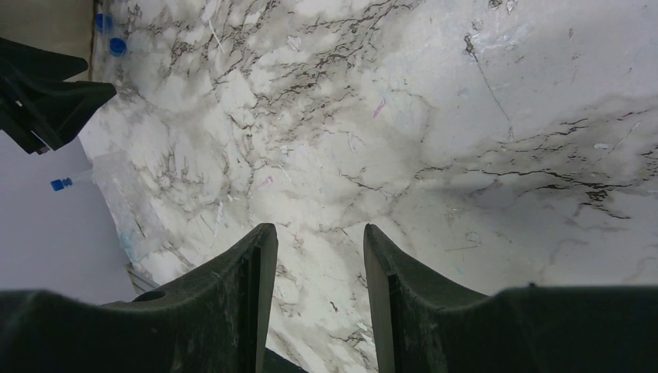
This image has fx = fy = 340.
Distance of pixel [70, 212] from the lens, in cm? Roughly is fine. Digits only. 64
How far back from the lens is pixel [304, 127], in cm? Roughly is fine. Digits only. 21
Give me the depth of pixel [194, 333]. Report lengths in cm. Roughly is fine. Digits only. 6
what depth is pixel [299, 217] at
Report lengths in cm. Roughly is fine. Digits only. 24
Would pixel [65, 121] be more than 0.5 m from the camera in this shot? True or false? False
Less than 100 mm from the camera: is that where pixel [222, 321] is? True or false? True
